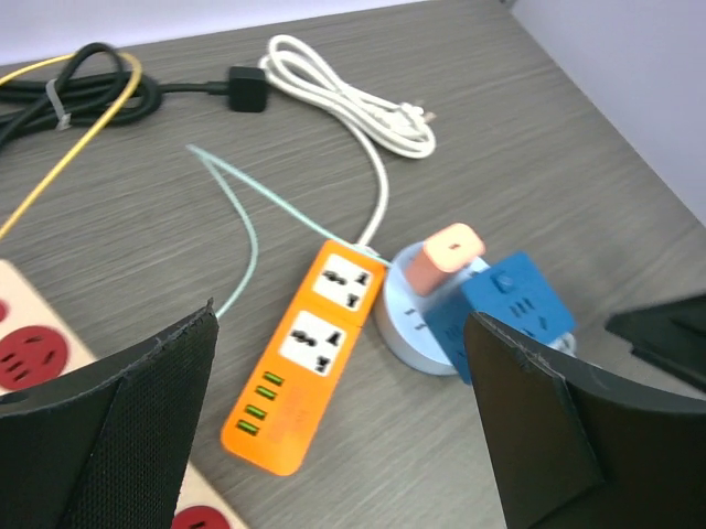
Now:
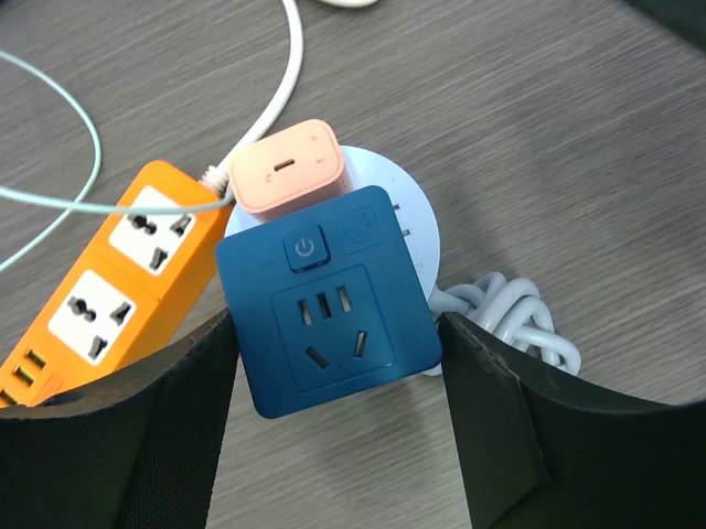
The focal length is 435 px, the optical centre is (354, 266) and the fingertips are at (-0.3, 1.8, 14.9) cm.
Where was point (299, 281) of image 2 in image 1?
[507, 297]
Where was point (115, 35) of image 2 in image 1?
[245, 154]
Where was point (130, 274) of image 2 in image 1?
[335, 311]
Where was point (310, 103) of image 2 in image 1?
[396, 209]
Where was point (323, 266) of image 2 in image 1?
[515, 289]
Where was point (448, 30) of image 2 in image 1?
[460, 176]
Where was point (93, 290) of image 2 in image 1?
[309, 324]
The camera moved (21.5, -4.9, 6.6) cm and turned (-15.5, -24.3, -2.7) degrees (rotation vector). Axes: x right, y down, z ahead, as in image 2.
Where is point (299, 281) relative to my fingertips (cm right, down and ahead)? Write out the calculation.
Match in image 1: (507, 297)
Lens distortion: small
Corrected for the turn = (507, 297) rotated by (15.5, 24.3, 2.7) degrees = (777, 182)
Parallax in x = 777 - 299 = 478 px
Pixels from centre = 777 - 354 = 423 px
Depth = (focal length * move right - pixels from centre * move ahead) / parallax = (435 * 21.5 - 423 * 6.6) / 478 = (9352.5 - 2791.8) / 478 = 6560.7 / 478 = 13.7 cm
Right of the camera = (x - centre x) * depth / focal length = (299 - 354) * 13.7 / 435 = -1.7 cm
Down from the camera = (y - centre y) * depth / focal length = (281 - 266) * 13.7 / 435 = 0.5 cm
Offset = (right, down, depth) - fingertips = (-1.7, 0.5, 13.7) - (-0.3, 1.8, 14.9) = (-1.4, -1.3, -1.2) cm
Is that point where the fingertips would close? maybe
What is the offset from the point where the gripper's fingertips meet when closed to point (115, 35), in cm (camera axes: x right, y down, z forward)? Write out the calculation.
Match in image 1: (245, 154)
Lens distortion: small
Corrected for the turn = (245, 154) rotated by (15.5, 24.3, 2.7) degrees = (441, 15)
Parallax in x = 441 - 115 = 326 px
Pixels from centre = 441 - 354 = 87 px
Depth = (focal length * move right - pixels from centre * move ahead) / parallax = (435 * 21.5 - 87 * 6.6) / 326 = (9352.5 - 574.2) / 326 = 8778.3 / 326 = 26.9 cm
Right of the camera ~ -15.0 cm
Down from the camera ~ -14.5 cm
Offset = (right, down, depth) - fingertips = (-15.0, -14.5, 26.9) - (-0.3, 1.8, 14.9) = (-14.7, -16.3, 12.0) cm
Is that point where the fingertips would close? no
